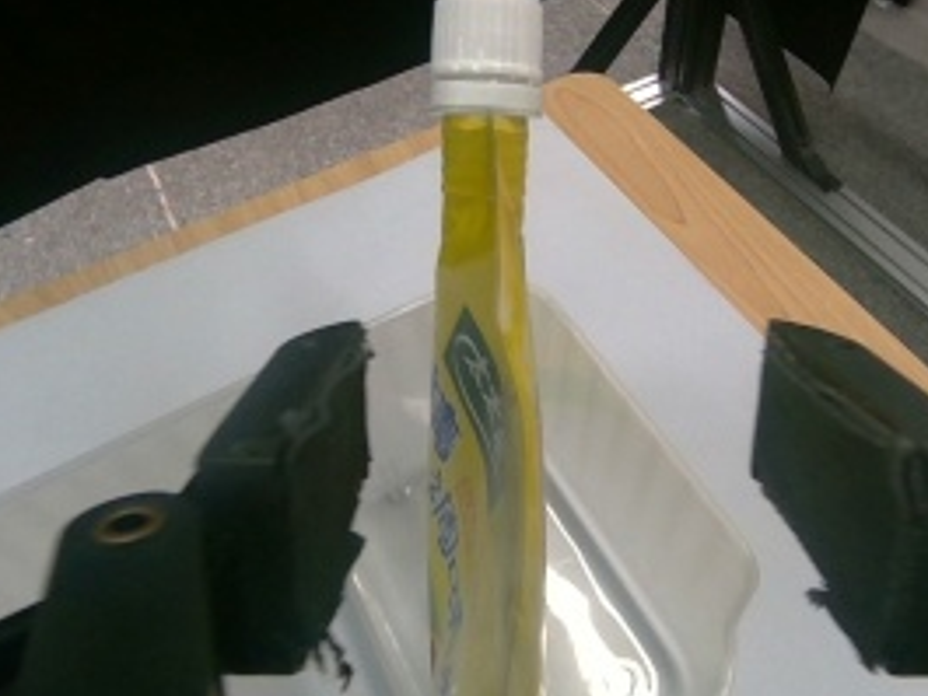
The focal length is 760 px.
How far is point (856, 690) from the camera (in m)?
0.254
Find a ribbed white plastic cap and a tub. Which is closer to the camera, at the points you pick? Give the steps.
Ribbed white plastic cap: at (492, 47), depth ≈ 13.1 cm
Tub: at (635, 494), depth ≈ 24.1 cm
Depths: 13.1 < 24.1
Answer: ribbed white plastic cap
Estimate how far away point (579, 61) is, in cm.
141.1
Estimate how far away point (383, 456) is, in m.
0.287
